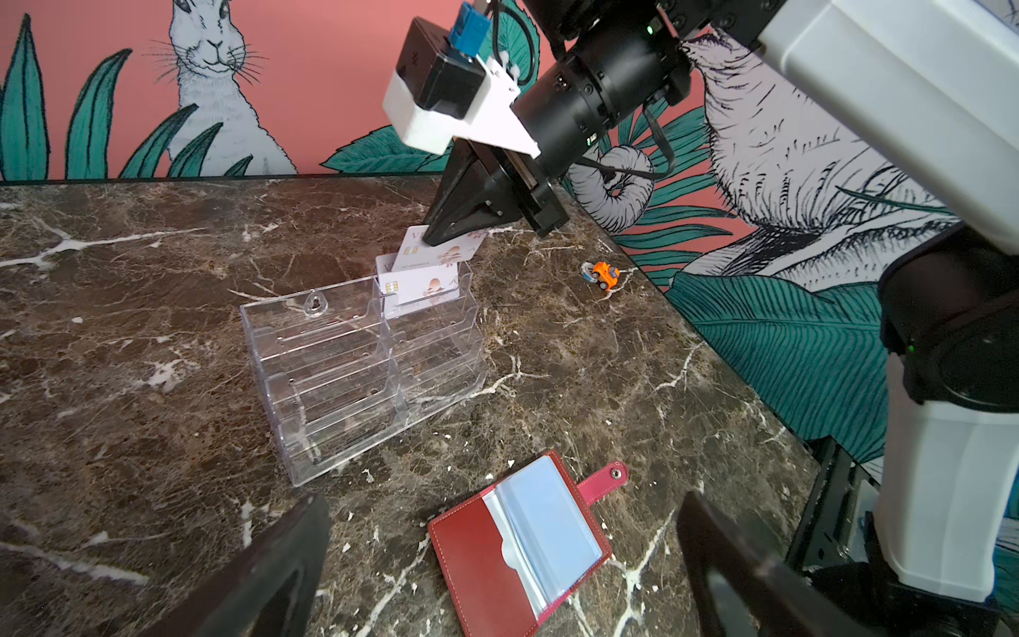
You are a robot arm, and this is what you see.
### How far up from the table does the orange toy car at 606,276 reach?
About 28 mm

